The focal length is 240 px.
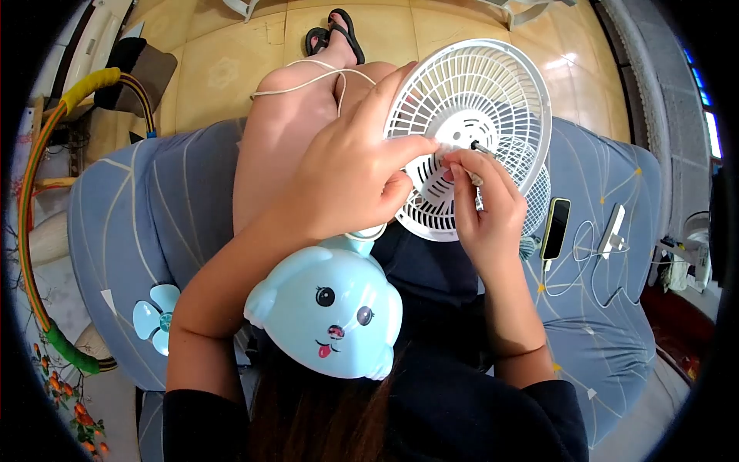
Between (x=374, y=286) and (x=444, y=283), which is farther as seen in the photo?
(x=444, y=283)

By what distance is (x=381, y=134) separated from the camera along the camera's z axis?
16.3 centimetres

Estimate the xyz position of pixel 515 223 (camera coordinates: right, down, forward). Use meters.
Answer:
(0.123, -0.004, 0.167)

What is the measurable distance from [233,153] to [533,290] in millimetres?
713

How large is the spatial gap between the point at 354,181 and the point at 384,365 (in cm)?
14.3

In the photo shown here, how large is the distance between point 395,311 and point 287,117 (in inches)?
10.71

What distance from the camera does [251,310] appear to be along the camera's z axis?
15.0cm

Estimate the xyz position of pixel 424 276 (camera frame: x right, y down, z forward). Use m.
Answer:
(0.080, 0.065, 0.314)

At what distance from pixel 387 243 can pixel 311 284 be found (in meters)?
0.162

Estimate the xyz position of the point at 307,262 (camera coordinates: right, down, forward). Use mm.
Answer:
(-43, 25, 168)

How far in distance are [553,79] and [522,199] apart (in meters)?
1.132

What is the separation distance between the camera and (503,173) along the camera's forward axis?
0.563 ft

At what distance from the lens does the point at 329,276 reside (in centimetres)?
16.2

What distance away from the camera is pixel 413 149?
0.167 m

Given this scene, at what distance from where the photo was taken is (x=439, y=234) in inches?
10.43

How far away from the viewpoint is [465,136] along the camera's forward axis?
208mm

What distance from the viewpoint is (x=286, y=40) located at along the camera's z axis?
607 millimetres

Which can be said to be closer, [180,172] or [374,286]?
[374,286]

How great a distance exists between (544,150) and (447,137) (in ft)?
0.495

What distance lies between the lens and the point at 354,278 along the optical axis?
169 millimetres
